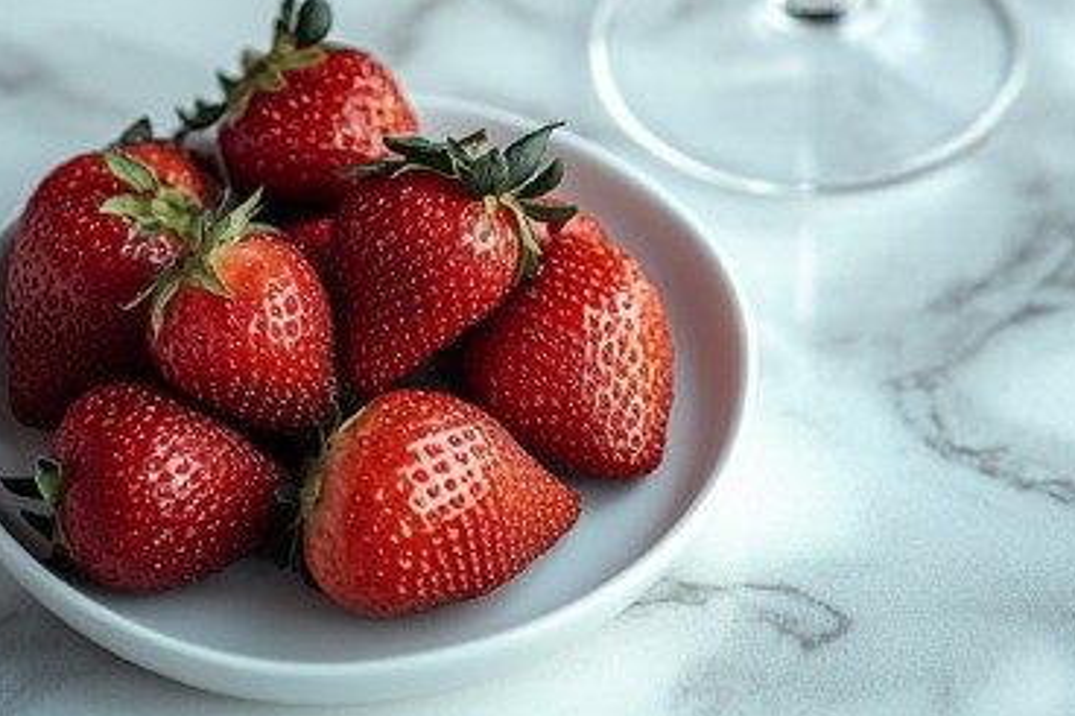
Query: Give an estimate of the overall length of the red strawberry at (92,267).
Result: 4.9 cm
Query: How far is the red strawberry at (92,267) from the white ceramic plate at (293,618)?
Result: 6.3 cm
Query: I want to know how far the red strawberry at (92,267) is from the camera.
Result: 72.4 cm
